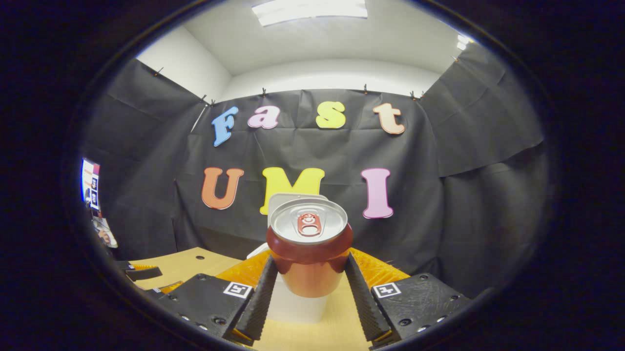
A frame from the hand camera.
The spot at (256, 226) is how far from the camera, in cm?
79.6
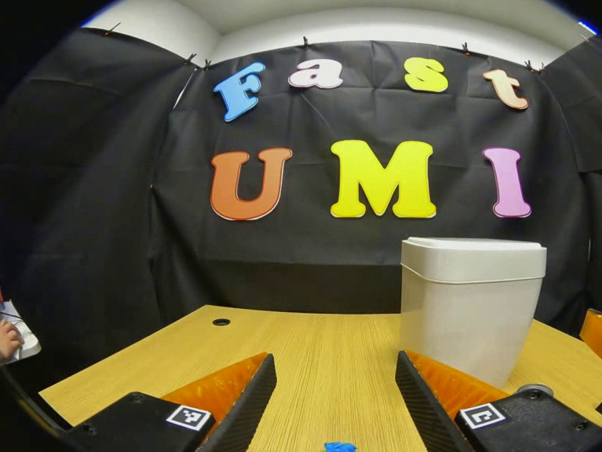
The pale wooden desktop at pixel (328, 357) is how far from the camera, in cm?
45.0
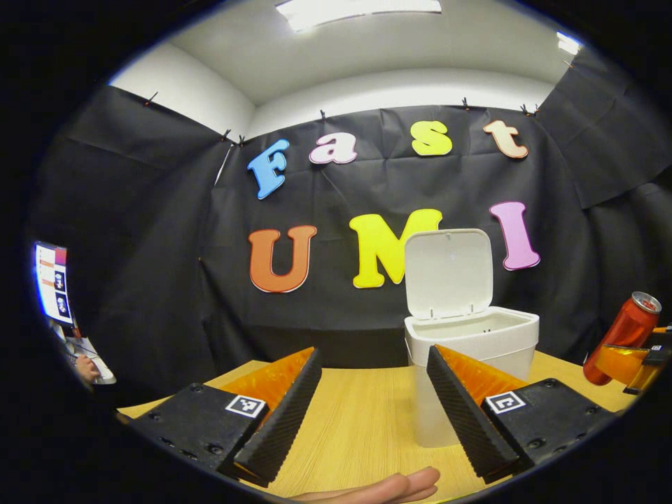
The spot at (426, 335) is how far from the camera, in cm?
37.3
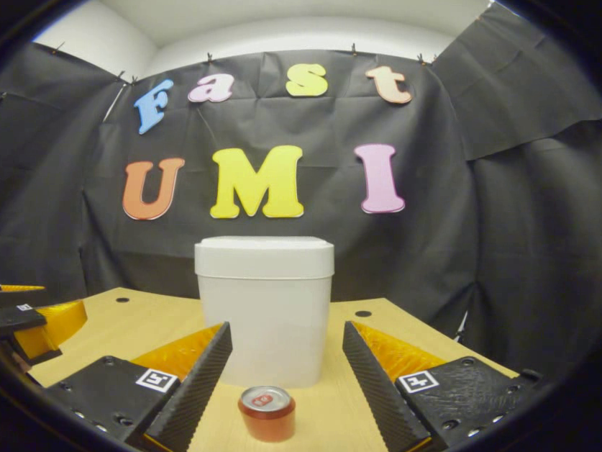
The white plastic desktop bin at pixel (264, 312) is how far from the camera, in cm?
29.2
